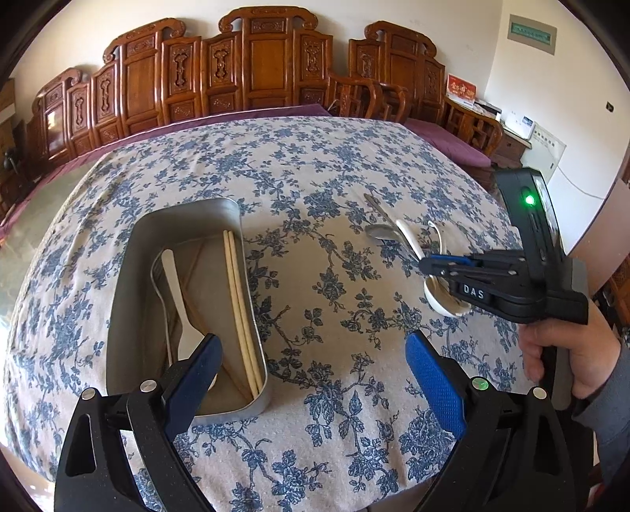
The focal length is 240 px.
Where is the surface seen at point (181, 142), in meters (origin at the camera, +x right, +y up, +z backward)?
(-0.329, 0.310, -0.473)

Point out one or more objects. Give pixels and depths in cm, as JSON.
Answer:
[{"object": "white spoon", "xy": [179, 299], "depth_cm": 20.2}, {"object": "grey metal tray", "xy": [130, 276], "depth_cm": 18.2}]

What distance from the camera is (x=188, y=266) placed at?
243 millimetres

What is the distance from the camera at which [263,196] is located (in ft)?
1.10

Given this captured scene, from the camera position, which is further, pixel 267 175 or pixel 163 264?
pixel 267 175

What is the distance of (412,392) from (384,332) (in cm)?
6.4

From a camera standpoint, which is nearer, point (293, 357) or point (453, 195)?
point (293, 357)

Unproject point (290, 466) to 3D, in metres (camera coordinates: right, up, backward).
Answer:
(-0.018, -0.148, -0.136)

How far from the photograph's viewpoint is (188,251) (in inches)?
10.03

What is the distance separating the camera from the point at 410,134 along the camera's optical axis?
0.64 m

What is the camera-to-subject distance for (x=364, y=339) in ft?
0.69

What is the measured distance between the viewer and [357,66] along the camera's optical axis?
3.336 ft

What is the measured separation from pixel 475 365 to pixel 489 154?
137.7cm

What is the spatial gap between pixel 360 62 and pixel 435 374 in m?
1.54

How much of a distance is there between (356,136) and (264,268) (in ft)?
1.53

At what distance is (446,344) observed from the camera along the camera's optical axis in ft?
0.69

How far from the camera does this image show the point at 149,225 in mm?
221

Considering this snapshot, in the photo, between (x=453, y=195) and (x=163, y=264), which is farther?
(x=453, y=195)
